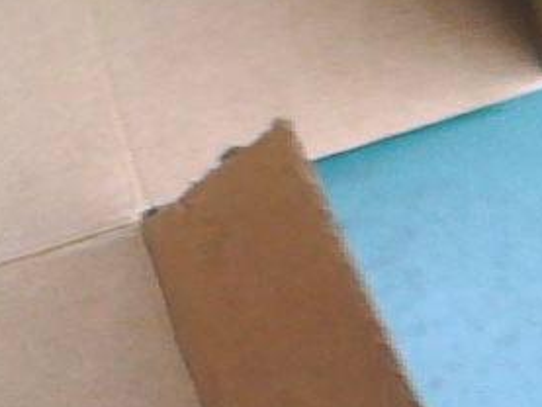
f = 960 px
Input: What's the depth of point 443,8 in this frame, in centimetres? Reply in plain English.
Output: Point 443,8 has a depth from the camera of 25.5 centimeters.
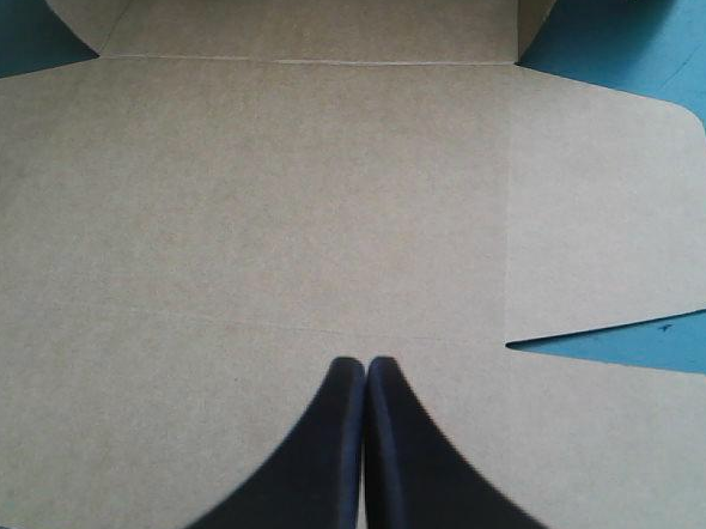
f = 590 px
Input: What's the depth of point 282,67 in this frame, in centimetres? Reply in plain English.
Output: Point 282,67 has a depth from the camera of 36.2 centimeters.
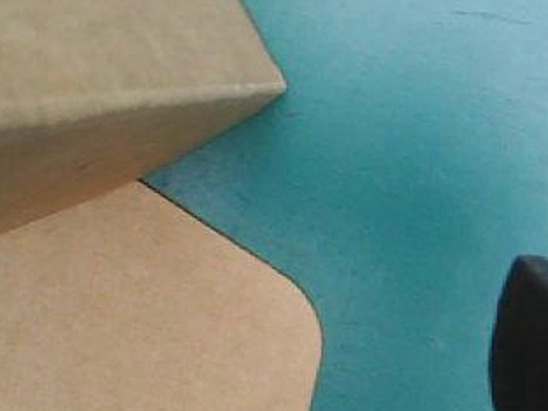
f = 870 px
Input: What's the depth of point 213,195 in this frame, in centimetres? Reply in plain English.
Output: Point 213,195 has a depth from the camera of 24.6 centimeters.
